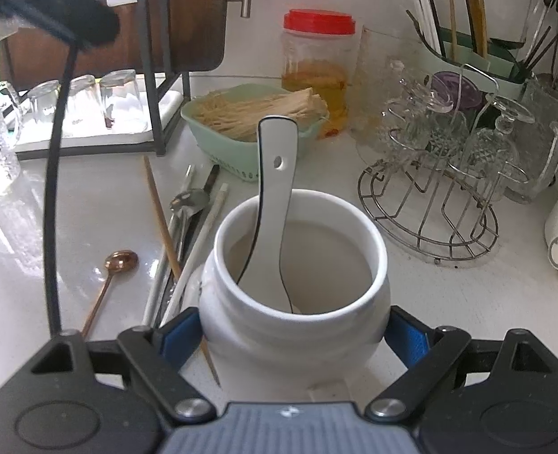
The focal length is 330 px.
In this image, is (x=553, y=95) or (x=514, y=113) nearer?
(x=514, y=113)

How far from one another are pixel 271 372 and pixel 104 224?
268 mm

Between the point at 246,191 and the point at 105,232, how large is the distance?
151mm

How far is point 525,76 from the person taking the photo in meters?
0.35

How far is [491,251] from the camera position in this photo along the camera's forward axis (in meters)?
0.30

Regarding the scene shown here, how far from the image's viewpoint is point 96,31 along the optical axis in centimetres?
9.4

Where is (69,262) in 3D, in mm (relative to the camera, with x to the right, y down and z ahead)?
(-196, 32, 262)

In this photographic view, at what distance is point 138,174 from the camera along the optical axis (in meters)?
0.36

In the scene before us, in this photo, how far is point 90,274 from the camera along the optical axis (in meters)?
0.26

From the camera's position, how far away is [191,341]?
0.354 feet

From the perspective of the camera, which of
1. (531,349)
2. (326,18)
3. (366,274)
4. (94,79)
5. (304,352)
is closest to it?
(531,349)

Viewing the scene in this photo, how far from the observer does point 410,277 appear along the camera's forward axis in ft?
0.89

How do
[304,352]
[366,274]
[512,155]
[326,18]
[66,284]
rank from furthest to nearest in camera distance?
[326,18], [512,155], [66,284], [366,274], [304,352]

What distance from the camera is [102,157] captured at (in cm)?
38.3

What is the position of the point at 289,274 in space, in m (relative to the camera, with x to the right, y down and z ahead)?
(0.005, 0.022, 0.151)

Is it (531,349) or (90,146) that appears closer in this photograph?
(531,349)

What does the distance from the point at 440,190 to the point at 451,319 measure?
0.580 ft

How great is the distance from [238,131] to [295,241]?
0.22 m

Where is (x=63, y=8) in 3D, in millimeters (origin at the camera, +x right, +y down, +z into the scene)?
(-74, -74, 76)

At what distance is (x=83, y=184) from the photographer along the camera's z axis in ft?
1.12

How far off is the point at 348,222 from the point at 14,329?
11.06 inches

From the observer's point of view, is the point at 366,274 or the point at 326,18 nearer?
the point at 366,274

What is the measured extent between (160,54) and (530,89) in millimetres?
487
